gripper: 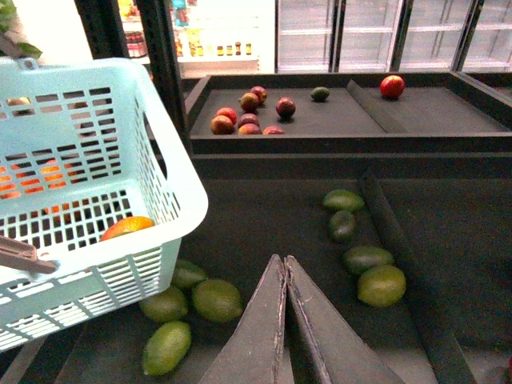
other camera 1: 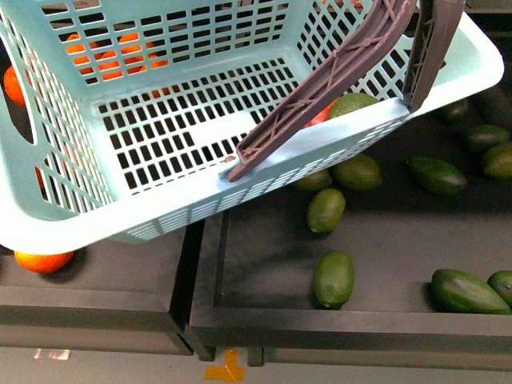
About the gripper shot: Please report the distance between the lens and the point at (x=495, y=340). Depth: 493 mm.
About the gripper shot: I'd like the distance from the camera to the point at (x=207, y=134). It's roughly 1131 mm from the lens.
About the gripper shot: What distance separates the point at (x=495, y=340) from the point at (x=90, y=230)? roughly 638 mm
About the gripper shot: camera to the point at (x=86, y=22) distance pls Depth: 764 mm.
